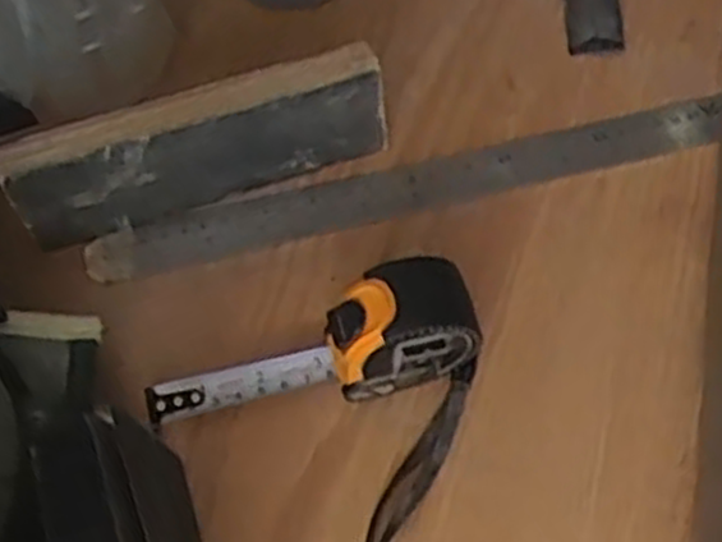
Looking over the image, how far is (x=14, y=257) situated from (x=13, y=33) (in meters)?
0.100

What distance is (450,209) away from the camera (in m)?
0.480

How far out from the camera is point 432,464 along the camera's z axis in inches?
16.30

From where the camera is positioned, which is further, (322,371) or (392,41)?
(392,41)

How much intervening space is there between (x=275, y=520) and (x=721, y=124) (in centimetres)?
29.0

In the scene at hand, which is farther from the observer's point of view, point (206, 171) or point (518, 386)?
point (206, 171)

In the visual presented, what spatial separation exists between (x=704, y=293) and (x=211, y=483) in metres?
0.232

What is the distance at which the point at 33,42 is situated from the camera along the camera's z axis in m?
0.465

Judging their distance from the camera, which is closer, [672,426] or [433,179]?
[672,426]

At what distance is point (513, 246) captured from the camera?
18.26 inches

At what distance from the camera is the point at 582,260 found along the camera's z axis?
46.2cm

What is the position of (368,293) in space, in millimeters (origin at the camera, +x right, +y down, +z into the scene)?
(3, 9, 398)

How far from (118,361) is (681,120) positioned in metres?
0.297

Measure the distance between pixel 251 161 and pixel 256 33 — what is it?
107 mm

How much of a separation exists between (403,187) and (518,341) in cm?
10.1

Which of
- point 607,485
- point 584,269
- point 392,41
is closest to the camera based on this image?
point 607,485

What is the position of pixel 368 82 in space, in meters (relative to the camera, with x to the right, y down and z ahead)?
(0.004, -0.087, 0.463)

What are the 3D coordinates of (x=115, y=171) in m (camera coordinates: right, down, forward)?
(-0.111, -0.045, 0.456)

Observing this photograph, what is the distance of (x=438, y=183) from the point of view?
0.492 m

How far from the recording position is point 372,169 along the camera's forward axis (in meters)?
0.501

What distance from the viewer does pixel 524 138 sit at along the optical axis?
49.9 centimetres

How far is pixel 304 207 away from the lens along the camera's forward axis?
49.2 centimetres

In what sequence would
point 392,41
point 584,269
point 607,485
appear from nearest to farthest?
1. point 607,485
2. point 584,269
3. point 392,41
